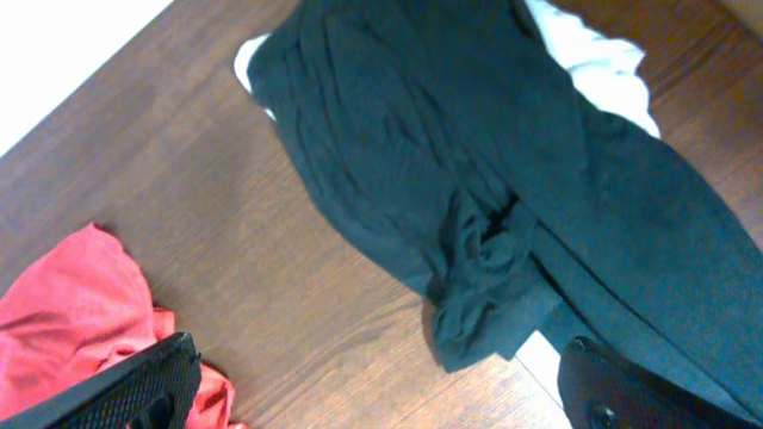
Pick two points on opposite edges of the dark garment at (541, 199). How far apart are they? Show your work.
Actual span ≈ 23.8 cm
Edge pixels: (437, 309), (619, 118)
Span in pixels = √((619 - 437)² + (309 - 118)²) = 264 px
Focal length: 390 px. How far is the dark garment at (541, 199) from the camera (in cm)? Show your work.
Depth = focal length · actual span / span in pixels = 390 · 23.8 / 264 = 35.2 cm
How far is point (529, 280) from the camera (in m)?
0.330
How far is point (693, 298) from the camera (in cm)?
32.2
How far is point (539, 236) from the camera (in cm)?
33.6
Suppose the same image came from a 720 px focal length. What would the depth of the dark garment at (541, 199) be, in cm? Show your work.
Depth = focal length · actual span / span in pixels = 720 · 23.8 / 264 = 64.9 cm
